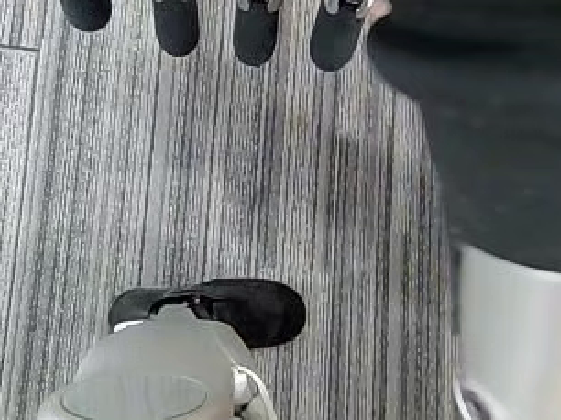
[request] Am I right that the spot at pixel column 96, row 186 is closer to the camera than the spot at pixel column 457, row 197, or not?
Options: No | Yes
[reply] No
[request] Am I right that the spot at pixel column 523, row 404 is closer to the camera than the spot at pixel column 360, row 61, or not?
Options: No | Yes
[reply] Yes
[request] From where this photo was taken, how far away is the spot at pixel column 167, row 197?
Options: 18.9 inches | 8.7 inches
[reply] 18.9 inches
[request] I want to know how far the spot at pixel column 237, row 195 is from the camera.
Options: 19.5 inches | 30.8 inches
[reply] 19.5 inches
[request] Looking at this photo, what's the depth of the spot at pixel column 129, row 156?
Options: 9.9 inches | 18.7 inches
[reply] 18.7 inches
